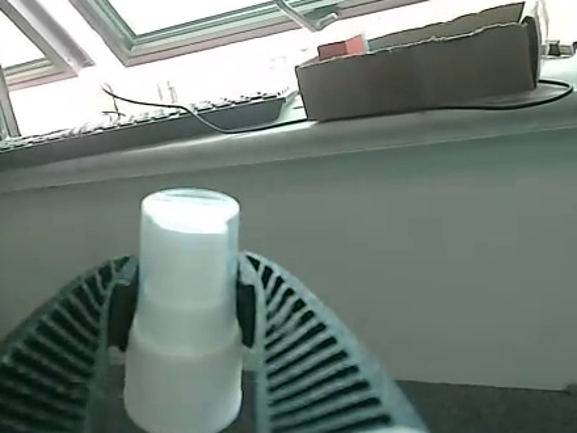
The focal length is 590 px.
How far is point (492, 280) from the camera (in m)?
0.51
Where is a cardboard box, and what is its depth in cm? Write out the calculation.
Location: (477, 57)
Edge pixels: (301, 91), (539, 43)
Apparent size = √((539 - 301)² + (91 - 43)²) = 243 px
True size ≈ 18.0 cm
Depth = focal length × true size / apparent size = 590 × 18.0 / 243 = 43.7 cm
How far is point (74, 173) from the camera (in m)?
0.64
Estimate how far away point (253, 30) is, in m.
0.98
